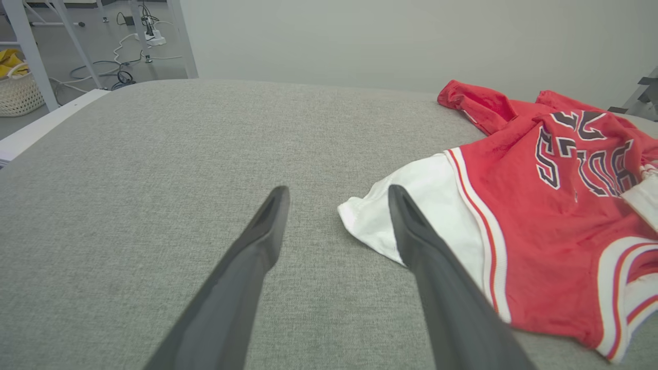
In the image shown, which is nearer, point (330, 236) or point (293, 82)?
point (330, 236)

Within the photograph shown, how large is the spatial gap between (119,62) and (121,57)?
0.11m

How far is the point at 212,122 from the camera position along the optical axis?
0.29 m

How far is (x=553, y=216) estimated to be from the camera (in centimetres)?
21.1

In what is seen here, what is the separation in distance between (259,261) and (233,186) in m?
0.16

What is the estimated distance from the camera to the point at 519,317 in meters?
0.15

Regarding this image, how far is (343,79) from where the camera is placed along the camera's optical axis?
0.63m

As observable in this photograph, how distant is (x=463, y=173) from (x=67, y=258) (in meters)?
0.32

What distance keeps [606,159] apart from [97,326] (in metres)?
0.47

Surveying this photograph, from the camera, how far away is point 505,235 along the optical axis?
18.2cm

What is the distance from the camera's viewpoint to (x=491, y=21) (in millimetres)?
528

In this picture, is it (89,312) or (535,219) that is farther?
(535,219)

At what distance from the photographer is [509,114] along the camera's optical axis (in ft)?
1.05

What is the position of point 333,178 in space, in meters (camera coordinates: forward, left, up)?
(0.234, -0.006, -0.001)

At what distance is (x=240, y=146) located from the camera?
0.26m

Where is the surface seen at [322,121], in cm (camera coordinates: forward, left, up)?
(30.3, 0.6, 6.7)

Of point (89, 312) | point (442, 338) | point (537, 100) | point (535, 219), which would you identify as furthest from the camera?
point (537, 100)
